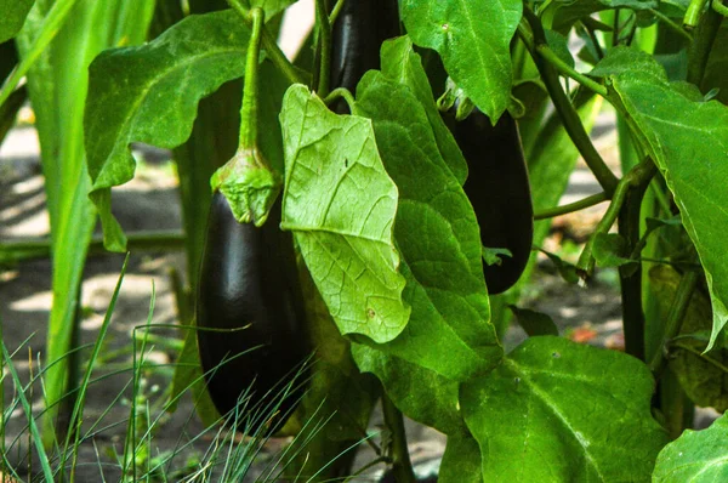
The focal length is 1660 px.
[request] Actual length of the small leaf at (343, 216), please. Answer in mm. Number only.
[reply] 162
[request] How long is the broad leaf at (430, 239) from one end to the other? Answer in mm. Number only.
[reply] 197
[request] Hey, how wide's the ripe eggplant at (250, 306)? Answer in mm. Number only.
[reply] 74
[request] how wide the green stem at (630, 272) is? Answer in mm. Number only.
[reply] 15
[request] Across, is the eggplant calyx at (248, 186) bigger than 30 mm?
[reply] Yes
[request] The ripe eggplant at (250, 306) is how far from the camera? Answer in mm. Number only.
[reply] 1136
